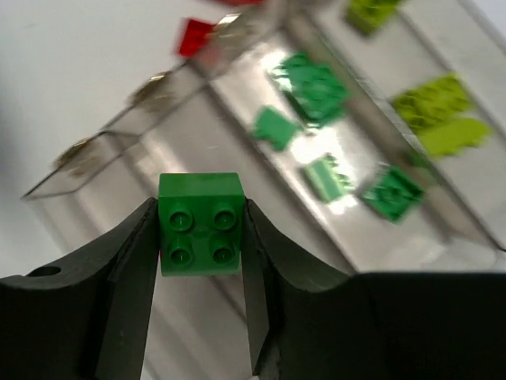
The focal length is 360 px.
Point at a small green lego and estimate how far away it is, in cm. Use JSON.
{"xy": [199, 204], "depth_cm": 12.8}
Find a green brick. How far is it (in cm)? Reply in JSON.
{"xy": [373, 5], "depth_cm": 26.7}
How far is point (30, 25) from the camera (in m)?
0.332
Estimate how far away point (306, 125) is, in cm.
29.3
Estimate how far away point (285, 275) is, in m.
0.071
